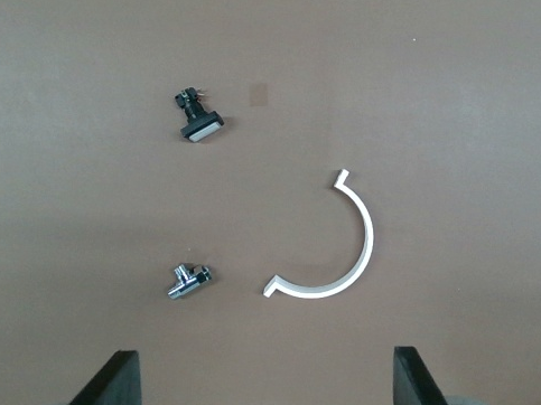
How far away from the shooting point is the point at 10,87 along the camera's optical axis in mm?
584

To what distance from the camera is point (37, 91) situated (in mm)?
583

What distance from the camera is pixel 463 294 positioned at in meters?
0.58

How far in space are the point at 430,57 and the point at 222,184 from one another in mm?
322

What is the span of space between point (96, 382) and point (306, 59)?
50.5cm

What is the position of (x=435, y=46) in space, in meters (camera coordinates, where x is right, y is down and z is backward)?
(0.217, -0.206, -0.554)

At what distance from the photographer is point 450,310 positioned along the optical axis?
58.1 cm

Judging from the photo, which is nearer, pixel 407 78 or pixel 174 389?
pixel 407 78

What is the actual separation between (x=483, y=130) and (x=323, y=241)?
0.854 feet

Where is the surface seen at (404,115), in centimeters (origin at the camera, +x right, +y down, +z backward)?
(17.8, -11.5, -56.4)

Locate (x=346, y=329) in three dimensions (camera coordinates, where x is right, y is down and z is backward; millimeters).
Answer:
(105, 173, -590)

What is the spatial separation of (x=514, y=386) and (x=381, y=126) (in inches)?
15.99

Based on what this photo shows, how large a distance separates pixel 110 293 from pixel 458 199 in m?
0.49

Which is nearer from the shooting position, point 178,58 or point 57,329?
point 178,58

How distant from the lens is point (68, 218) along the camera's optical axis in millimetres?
595

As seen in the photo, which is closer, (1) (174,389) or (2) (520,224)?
(2) (520,224)

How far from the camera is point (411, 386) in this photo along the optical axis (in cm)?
12.2

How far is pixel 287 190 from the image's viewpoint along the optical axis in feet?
1.90

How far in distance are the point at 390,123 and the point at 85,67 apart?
0.41 m

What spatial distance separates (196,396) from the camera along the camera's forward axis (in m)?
0.61

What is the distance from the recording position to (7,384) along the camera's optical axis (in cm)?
61.7
